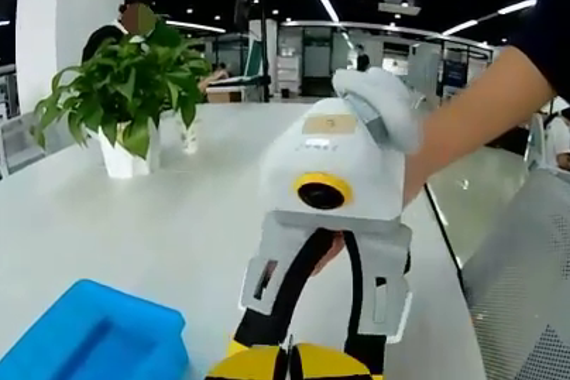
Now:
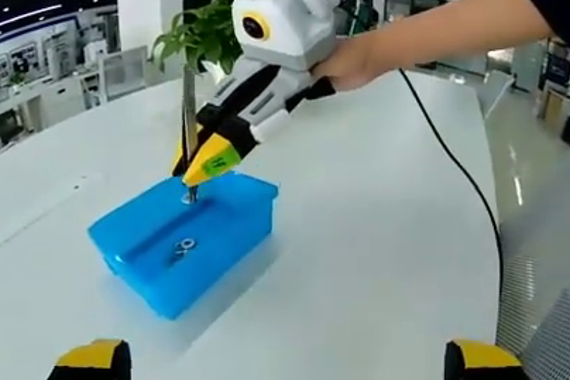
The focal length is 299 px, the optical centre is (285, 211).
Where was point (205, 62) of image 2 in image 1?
[88, 130]
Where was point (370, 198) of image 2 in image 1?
hidden
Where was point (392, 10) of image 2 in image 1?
[285, 44]
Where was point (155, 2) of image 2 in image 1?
[52, 59]
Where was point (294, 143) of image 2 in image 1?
[197, 219]
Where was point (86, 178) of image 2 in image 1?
out of view
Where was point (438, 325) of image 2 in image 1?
out of view
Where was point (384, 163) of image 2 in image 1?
hidden
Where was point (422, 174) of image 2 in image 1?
hidden
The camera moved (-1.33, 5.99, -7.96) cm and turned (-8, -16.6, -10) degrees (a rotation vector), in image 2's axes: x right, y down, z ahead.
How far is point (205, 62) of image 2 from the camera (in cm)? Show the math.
In image 1: (88, 130)
Lens distortion: too large to triangulate
Estimated depth ≈ 67.2 cm
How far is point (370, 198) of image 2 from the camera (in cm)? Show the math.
In image 1: hidden, so can't triangulate
Estimated depth ≈ 38.2 cm
